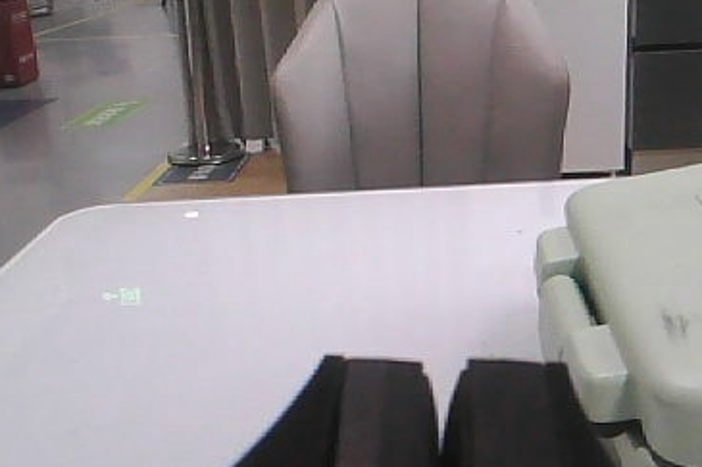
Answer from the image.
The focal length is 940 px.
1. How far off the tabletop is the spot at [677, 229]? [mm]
It's 106 millimeters up.
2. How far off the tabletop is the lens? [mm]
It's 272 millimeters up.
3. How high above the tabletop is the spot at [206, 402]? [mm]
It's 0 millimeters up.
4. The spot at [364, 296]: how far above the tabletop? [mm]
It's 0 millimeters up.
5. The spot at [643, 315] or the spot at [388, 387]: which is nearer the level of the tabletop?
The spot at [643, 315] is lower.
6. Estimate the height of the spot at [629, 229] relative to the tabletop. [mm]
Its height is 103 millimeters.
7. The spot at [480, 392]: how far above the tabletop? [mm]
It's 219 millimeters up.
